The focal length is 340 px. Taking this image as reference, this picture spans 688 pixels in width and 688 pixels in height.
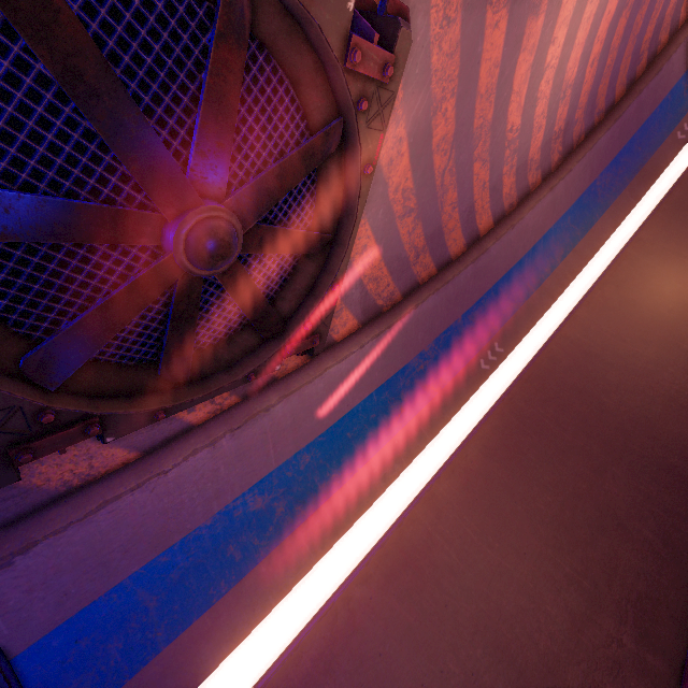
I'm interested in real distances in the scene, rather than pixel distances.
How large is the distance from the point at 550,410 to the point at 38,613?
44.6 ft

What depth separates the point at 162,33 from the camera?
3.22 m

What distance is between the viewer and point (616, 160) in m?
16.0

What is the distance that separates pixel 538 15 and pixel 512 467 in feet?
38.5

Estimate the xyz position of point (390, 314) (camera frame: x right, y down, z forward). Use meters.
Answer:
(1.38, -0.87, 10.16)

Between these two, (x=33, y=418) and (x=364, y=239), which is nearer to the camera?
(x=33, y=418)

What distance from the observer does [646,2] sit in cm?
1253

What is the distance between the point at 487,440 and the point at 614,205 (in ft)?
43.8

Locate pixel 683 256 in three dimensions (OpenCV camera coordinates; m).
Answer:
(14.67, -3.79, 14.88)

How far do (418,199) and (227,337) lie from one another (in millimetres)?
6117

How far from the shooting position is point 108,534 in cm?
566

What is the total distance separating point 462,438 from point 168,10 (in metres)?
11.9

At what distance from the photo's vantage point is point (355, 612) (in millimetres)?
7652

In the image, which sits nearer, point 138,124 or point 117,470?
point 138,124

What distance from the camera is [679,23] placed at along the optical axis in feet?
50.8

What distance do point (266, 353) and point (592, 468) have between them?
35.0 feet

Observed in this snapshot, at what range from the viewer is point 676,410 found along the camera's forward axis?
11.7m

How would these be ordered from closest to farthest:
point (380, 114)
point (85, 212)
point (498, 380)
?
point (85, 212), point (380, 114), point (498, 380)

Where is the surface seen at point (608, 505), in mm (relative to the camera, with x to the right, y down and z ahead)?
(7619, 4652, 9891)

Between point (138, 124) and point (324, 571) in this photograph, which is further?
point (324, 571)

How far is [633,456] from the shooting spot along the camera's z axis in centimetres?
1084

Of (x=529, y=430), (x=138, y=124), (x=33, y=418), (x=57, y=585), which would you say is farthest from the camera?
(x=529, y=430)

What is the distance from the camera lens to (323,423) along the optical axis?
8.86m
